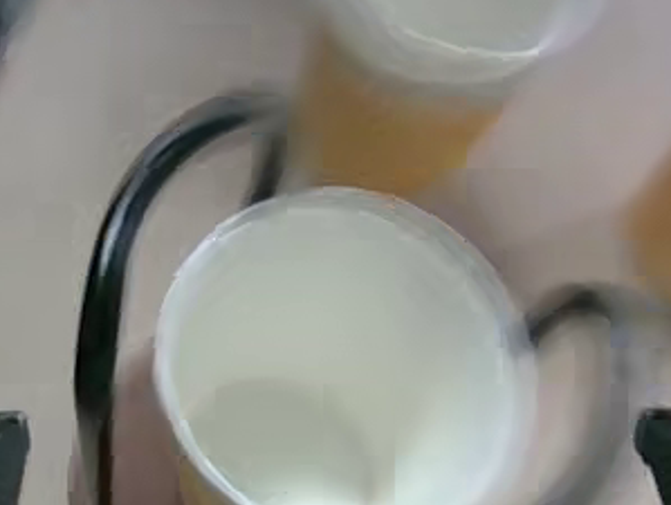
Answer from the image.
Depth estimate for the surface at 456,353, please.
roughly 21.0cm

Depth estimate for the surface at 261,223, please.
roughly 19.8cm

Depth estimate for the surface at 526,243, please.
roughly 31.2cm

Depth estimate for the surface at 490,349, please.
roughly 19.9cm

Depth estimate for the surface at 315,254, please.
roughly 21.2cm

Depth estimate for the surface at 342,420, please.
roughly 25.8cm

